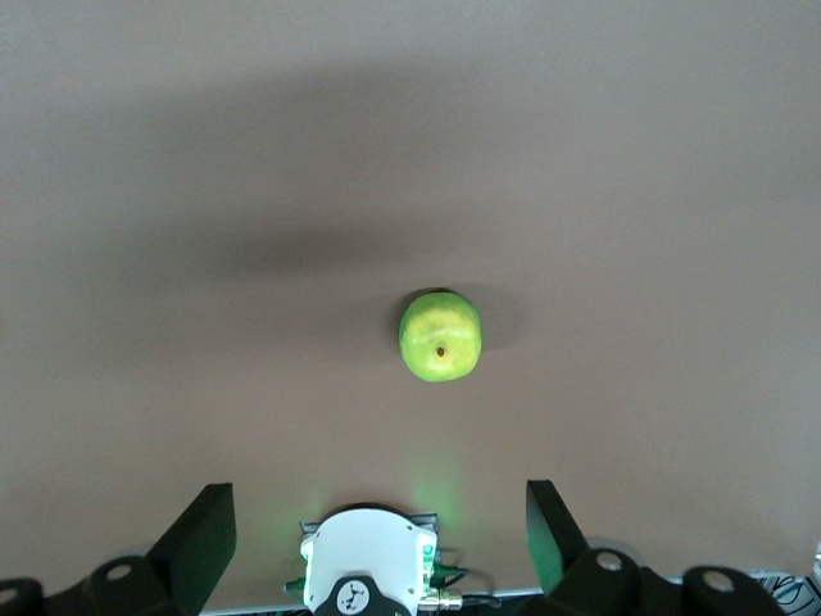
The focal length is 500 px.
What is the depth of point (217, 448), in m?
0.60
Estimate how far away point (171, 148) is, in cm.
41.0
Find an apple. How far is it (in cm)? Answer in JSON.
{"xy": [440, 338], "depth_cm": 43.8}
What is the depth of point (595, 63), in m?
0.38
